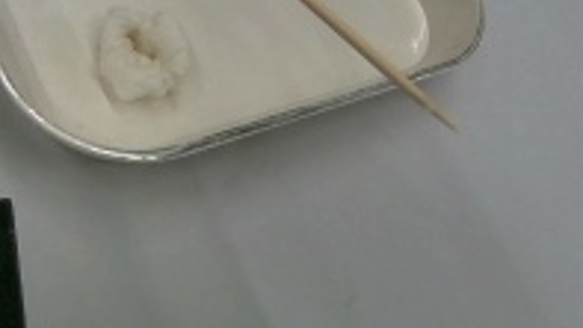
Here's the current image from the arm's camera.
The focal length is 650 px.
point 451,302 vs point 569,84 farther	Point 569,84.
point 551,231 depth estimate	21.2 cm.
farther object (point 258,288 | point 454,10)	Point 454,10.
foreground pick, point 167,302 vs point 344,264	Point 167,302.
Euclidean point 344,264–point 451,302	3.5 cm.
